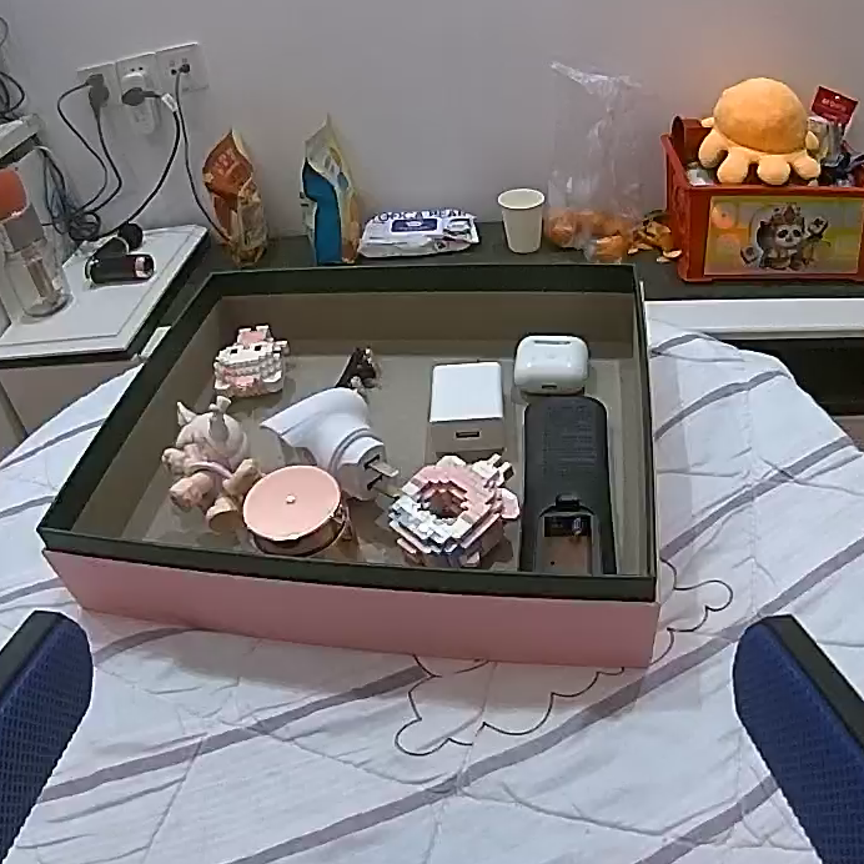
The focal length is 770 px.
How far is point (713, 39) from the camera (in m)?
1.068
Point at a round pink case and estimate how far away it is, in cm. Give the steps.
Pixel: (296, 508)
Opposite edges: (247, 530), (342, 492)
Size in the image = √((342 - 247)² + (530 - 492)²) = 102 px
Real size ≈ 4.5 cm
Depth = focal length × real size / size in the image = 770 × 4.5 / 102 = 34.0 cm
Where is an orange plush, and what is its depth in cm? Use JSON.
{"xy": [758, 122], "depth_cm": 97.6}
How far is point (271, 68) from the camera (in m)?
1.206
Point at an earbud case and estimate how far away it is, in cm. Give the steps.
Pixel: (552, 360)
Opposite edges: (513, 365), (589, 365)
Size in the image = 589 - 513 = 76 px
Real size ≈ 4.4 cm
Depth = focal length × real size / size in the image = 770 × 4.4 / 76 = 44.6 cm
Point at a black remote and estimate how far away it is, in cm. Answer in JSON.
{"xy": [566, 466], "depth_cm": 37.9}
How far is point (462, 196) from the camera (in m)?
1.309
